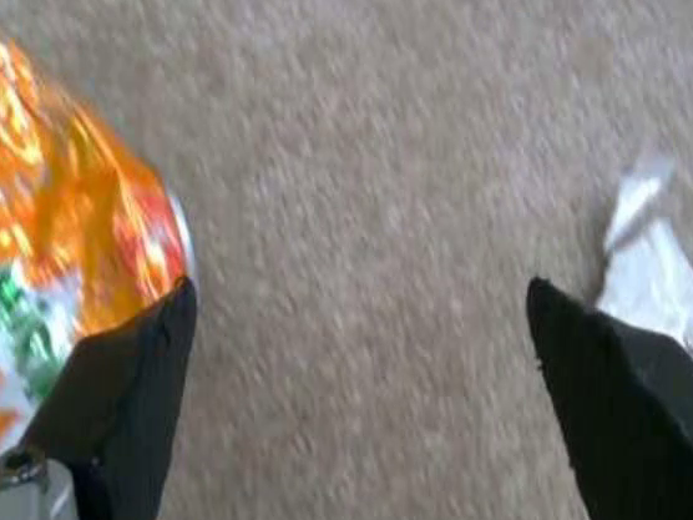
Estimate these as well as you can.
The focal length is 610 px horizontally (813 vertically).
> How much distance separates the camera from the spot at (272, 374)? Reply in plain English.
About 19.6 cm from the camera.
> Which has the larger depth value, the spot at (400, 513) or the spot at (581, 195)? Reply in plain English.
The spot at (581, 195) is the more distant one.
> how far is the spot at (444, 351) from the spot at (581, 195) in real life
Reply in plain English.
Looks like 10.8 cm.
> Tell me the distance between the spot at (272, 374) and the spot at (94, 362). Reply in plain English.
About 10.3 cm.
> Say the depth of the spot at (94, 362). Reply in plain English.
Maybe 9.5 cm.
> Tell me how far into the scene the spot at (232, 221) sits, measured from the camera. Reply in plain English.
Estimated at 21.2 cm.
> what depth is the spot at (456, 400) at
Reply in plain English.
Somewhere near 21.7 cm.
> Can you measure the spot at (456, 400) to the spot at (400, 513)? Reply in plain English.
My estimate is 4.0 cm.
